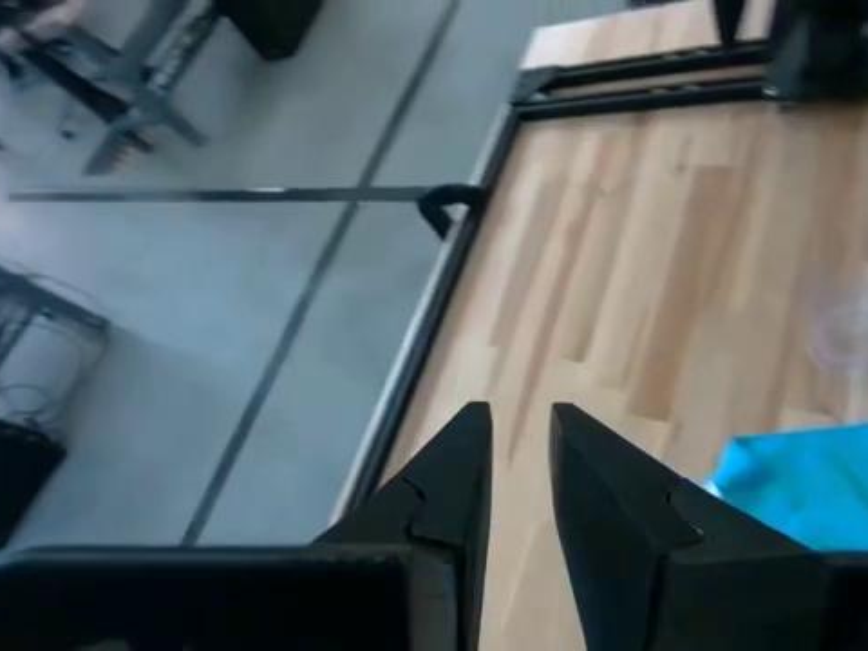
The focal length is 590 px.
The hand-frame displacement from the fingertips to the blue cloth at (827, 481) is 25 cm to the right, 20 cm down and 27 cm forward.
